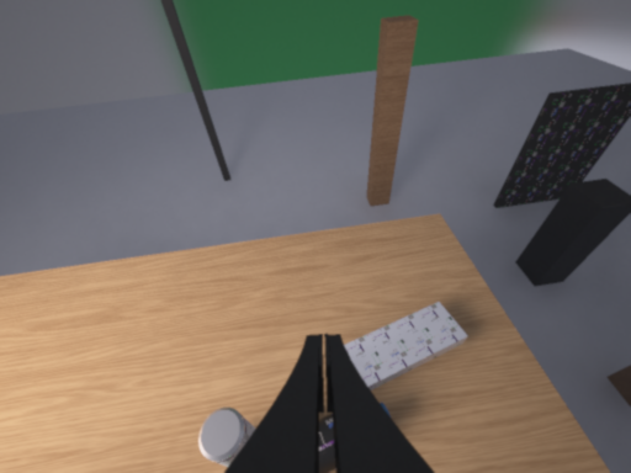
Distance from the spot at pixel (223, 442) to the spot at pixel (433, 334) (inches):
14.2
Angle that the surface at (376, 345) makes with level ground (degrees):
0
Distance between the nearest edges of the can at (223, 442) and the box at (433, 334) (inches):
5.6
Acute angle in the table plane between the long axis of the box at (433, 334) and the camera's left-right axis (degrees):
23
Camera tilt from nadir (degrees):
44
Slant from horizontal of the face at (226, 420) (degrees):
0
